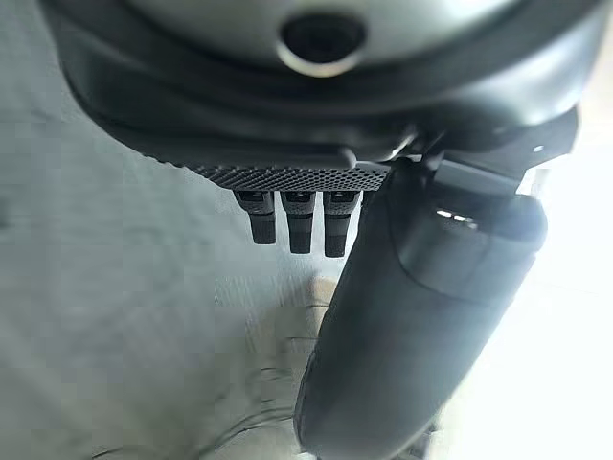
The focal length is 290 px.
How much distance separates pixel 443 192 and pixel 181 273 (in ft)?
2.697

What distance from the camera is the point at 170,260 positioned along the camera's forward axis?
2.429ft

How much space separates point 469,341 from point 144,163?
742mm

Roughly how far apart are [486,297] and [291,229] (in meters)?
0.147

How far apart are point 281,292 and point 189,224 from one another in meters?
0.531

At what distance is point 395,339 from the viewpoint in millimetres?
61

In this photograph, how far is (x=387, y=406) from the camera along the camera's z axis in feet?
0.230

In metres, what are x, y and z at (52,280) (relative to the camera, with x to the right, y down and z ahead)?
(-0.499, 0.070, 0.539)

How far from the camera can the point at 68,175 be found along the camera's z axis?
0.532 m

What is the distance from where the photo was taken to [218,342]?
0.939 meters

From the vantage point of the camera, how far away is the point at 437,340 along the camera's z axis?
2.40 inches

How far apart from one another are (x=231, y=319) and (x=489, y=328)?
99.3 cm

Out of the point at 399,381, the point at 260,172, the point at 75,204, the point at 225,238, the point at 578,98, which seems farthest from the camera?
the point at 225,238

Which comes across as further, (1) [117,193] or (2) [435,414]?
(1) [117,193]

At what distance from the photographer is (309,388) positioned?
3.07 inches

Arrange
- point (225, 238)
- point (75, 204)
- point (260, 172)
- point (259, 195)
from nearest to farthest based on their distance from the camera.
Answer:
point (260, 172), point (259, 195), point (75, 204), point (225, 238)

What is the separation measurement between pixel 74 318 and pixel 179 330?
260 millimetres

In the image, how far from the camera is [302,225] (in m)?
0.188

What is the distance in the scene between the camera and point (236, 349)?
1014mm

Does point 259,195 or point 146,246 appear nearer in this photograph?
point 259,195

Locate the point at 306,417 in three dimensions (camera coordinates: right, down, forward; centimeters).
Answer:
(-0.3, 4.9, 8.1)

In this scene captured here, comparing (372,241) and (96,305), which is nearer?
(372,241)

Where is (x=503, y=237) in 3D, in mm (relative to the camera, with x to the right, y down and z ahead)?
(33, -1, 52)
